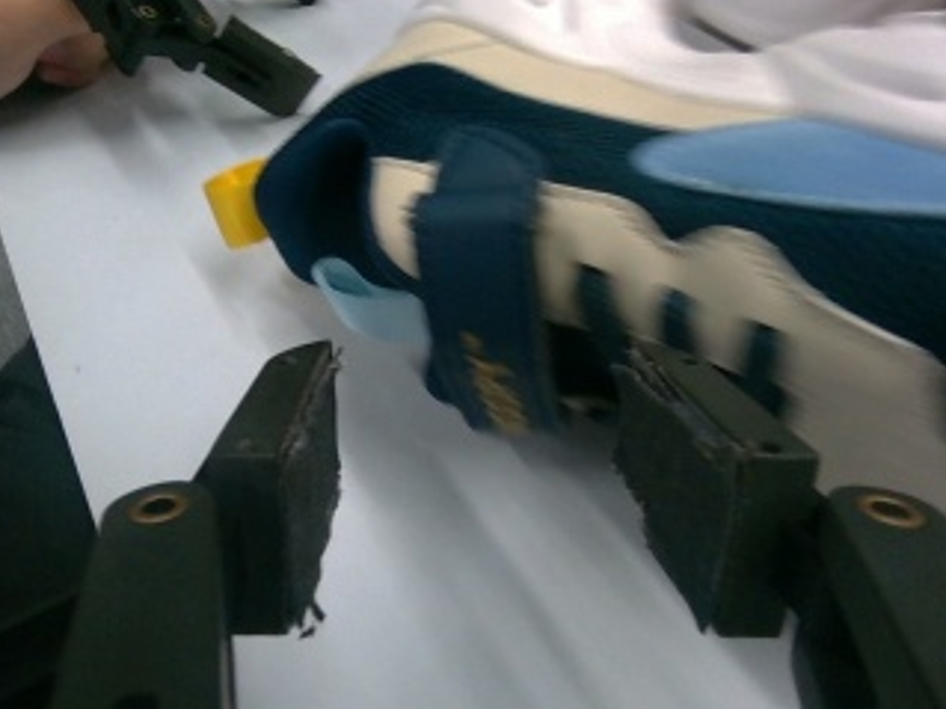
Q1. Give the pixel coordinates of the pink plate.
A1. No pink plate in view

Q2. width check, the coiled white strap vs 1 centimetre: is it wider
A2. Not in the image

